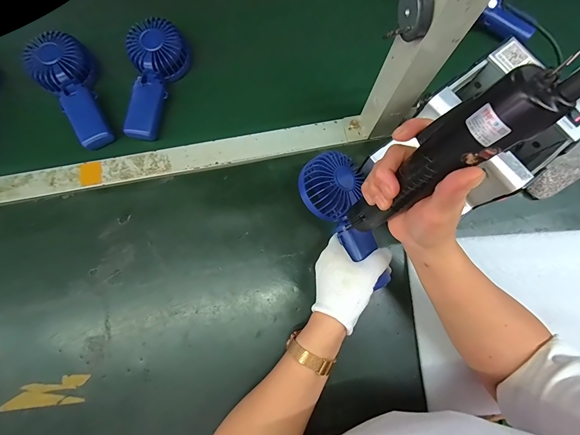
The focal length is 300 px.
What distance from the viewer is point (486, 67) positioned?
1.039 feet

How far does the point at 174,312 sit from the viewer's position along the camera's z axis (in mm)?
389

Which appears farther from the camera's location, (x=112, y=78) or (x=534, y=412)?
(x=112, y=78)

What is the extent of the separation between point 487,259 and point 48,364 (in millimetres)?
588

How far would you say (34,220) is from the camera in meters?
0.407

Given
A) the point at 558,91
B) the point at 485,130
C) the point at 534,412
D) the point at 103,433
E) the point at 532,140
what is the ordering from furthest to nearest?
the point at 103,433, the point at 532,140, the point at 534,412, the point at 485,130, the point at 558,91

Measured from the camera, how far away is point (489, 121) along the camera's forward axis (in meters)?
0.171

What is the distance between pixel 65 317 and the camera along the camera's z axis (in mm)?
381

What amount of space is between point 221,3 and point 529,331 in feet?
2.133

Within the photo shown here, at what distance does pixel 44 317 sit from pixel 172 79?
14.68 inches

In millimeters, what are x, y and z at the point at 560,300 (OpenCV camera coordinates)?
(356, 109, 388)

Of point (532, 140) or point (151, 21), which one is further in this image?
point (151, 21)

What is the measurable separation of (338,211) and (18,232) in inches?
17.15

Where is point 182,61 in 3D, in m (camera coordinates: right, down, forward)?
(-0.162, -0.235, 0.446)

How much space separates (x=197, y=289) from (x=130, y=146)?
232 mm

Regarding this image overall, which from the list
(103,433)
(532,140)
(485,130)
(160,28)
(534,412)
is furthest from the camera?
(160,28)

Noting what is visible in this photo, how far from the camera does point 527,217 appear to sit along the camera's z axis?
0.422 m

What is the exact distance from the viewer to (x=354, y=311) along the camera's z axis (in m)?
0.320

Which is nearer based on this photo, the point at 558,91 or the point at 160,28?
the point at 558,91

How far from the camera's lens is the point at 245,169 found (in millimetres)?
430

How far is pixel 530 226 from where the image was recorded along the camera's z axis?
420 mm

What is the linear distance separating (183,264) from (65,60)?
0.339m

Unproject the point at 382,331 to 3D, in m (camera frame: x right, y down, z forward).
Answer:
(0.123, 0.152, 0.394)
